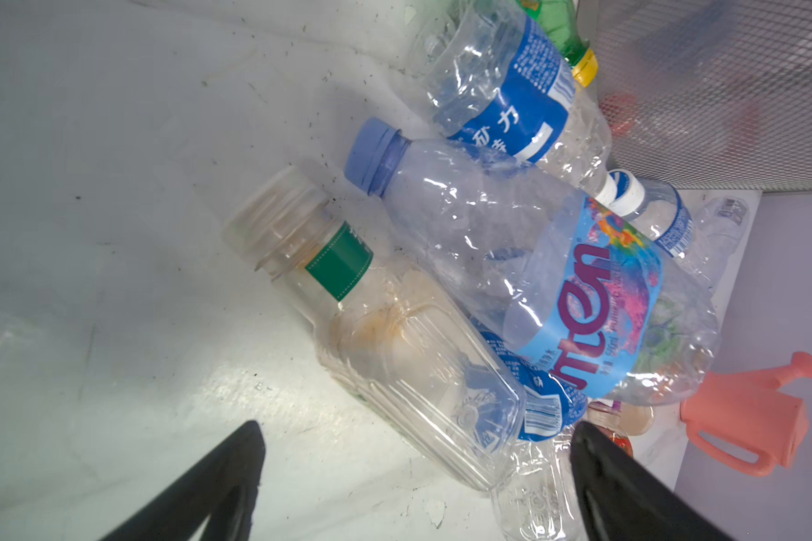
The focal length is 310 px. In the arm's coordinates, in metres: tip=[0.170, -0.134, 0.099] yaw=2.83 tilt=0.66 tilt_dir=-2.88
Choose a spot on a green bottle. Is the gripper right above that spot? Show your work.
Green bottle: at (577, 53)
Where the gripper would land: (372, 394)
Error right in the picture ≈ 0.148 m
Error up in the picture ≈ 0.162 m
Picture right, in the arm's axes = (cos(yaw), sin(yaw)) = (cos(2.83), sin(2.83)) = (-0.952, 0.307)
Picture up, in the arm's axes = (-sin(yaw), cos(yaw)) = (-0.307, -0.952)
Move = error right × picture right + error up × picture up = 0.148 × (-0.952, 0.307) + 0.162 × (-0.307, -0.952) = (-0.191, -0.109) m
New position = tip + move = (0.170, -0.134) + (-0.191, -0.109) = (-0.021, -0.243) m
Length of the move = √((-0.191)² + (-0.109)²) = 0.220 m
Lined up (within 0.02 m)? 0.220 ≥ 0.02, so no
